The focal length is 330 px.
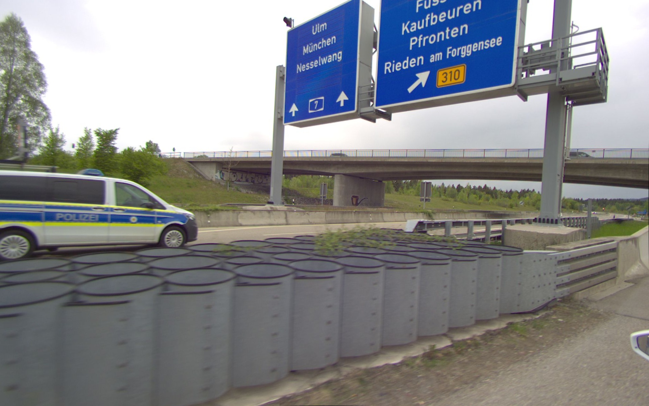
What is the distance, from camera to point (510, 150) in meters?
42.3

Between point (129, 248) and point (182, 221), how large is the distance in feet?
5.66

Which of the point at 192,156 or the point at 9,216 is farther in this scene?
the point at 192,156

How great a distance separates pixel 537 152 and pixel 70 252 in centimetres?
4696

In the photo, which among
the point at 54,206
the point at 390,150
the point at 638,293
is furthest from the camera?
the point at 390,150

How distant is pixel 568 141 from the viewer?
1144cm

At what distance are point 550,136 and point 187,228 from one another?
11.6 m

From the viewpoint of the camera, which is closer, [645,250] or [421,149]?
[645,250]

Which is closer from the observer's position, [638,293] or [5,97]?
[638,293]

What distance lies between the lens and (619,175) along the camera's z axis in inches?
1565

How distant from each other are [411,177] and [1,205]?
56.7m

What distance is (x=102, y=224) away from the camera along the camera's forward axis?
7.91 metres

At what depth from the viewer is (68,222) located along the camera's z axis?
7447 mm

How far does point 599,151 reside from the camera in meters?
38.9

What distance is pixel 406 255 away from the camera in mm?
4012

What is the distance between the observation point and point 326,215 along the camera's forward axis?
2355 centimetres

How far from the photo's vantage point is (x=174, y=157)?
209 feet

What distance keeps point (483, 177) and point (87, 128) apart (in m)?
61.7

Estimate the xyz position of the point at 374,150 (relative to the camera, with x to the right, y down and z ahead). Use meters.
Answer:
(6.97, -7.82, 49.38)

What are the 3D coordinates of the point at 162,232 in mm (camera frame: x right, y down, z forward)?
(-4394, 703, 8870)

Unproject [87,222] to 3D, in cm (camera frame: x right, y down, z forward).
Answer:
(-554, 38, 770)

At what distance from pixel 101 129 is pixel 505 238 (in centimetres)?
4622

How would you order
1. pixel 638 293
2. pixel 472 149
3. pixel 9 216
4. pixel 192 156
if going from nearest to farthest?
pixel 638 293
pixel 9 216
pixel 472 149
pixel 192 156
